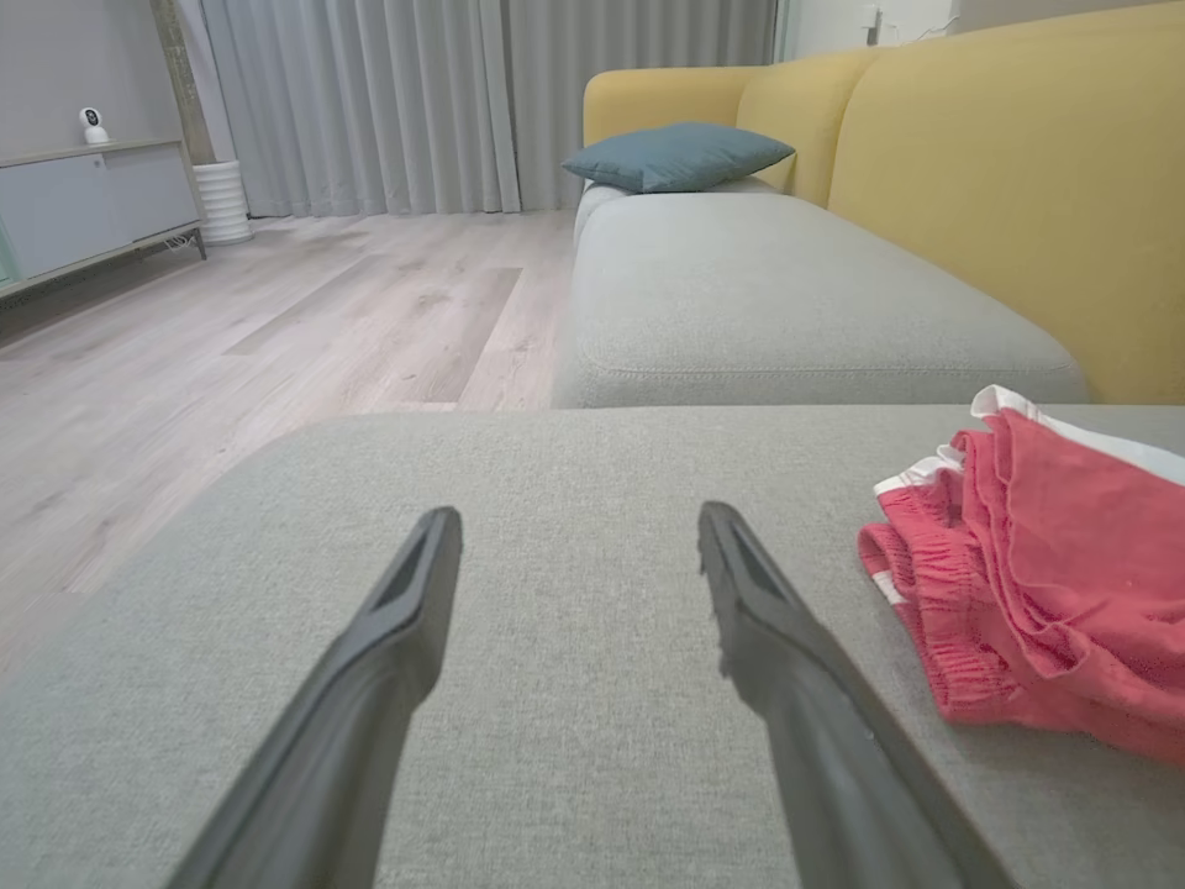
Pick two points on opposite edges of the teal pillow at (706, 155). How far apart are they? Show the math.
Physical size ~ 65.8 cm
Edges: (563, 165), (794, 149)
Size in pixels = sqrt((794 - 563)**2 + (165 - 149)**2) = 232 px
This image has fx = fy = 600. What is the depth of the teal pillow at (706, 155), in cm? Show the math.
Distance = focal length * physical size / size in pixels = 600 * 65.8 / 232 = 170.2 cm
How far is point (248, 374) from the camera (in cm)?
150.2
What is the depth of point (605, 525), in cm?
31.7
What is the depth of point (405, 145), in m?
3.393
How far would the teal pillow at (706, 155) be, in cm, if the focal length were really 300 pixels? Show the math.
Distance = focal length * physical size / size in pixels = 300 * 65.8 / 232 = 85.1 cm
